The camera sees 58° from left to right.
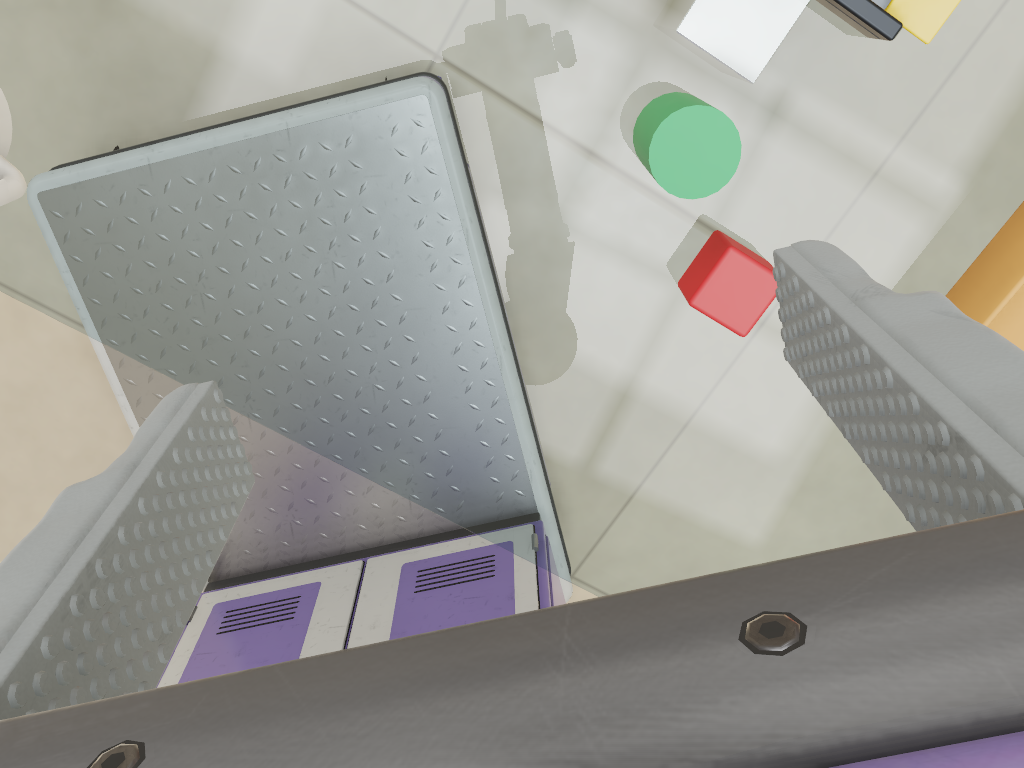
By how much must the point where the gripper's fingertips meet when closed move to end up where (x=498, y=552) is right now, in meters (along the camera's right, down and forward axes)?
(-0.015, 0.219, 1.008)

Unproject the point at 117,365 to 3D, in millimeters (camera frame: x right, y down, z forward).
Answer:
(-504, -24, 1188)

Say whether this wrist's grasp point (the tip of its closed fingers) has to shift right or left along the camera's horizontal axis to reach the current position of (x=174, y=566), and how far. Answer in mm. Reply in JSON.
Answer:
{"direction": "left", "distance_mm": 52}

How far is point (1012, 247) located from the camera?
20.33 inches

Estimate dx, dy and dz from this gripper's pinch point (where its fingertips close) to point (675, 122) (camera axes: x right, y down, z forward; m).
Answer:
(0.082, -0.125, 0.269)

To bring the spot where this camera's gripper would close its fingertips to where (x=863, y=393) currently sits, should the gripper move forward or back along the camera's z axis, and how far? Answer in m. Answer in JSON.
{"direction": "back", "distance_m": 0.047}

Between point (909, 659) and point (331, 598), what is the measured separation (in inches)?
46.74

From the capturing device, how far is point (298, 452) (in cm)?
124.0

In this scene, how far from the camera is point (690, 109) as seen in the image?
452mm

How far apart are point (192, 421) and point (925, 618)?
13.7 centimetres

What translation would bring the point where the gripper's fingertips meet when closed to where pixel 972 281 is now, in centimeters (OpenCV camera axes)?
(26.6, -5.6, 34.8)

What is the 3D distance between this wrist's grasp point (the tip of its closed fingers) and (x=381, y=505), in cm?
111.5

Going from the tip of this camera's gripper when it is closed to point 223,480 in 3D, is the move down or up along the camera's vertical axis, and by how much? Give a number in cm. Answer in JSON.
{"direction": "down", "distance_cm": 2.1}

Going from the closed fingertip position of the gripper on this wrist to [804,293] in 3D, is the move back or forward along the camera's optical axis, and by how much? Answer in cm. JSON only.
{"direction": "back", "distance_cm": 2.6}

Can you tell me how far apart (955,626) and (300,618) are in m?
1.174

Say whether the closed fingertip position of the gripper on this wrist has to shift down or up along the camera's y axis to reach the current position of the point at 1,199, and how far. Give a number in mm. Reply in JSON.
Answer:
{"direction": "up", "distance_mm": 89}

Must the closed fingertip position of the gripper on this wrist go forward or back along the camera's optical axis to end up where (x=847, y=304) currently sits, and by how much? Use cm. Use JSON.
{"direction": "back", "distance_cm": 4.1}

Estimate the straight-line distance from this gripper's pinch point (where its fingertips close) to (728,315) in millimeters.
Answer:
353

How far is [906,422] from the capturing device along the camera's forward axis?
0.400 ft

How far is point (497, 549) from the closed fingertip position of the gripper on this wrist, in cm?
103.8
